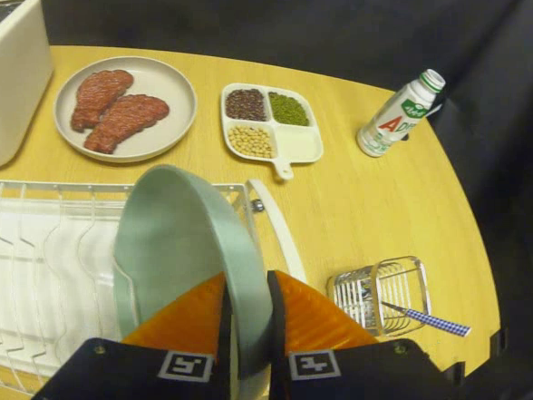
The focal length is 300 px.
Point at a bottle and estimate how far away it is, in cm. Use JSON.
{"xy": [400, 115], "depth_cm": 41.9}
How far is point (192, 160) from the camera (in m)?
0.387
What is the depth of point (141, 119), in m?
0.376
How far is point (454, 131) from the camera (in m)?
0.806
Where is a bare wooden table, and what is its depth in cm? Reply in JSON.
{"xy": [357, 211], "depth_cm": 42.0}
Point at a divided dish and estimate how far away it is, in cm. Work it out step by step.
Pixel: (271, 125)
Edge pixels: (221, 124), (322, 140)
Size in the image = sqrt((322 - 221)^2 + (140 - 124)^2) = 102 px
True size ≈ 16.1 cm
Depth = focal length * true size / size in the image = 300 * 16.1 / 102 = 47.4 cm
